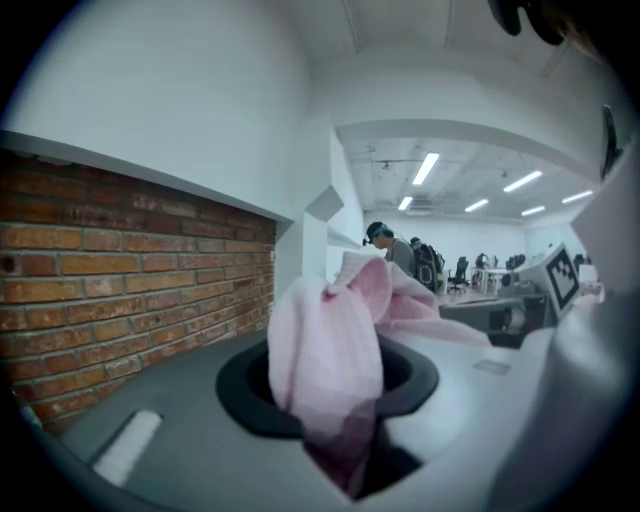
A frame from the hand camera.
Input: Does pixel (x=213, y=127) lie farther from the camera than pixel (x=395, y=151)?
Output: No.
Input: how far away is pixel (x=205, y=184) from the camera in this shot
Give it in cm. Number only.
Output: 34.9
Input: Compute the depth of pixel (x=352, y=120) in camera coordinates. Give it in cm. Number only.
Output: 85.2
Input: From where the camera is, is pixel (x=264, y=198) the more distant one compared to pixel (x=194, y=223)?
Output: Yes.
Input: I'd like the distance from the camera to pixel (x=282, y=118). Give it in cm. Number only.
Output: 66.3
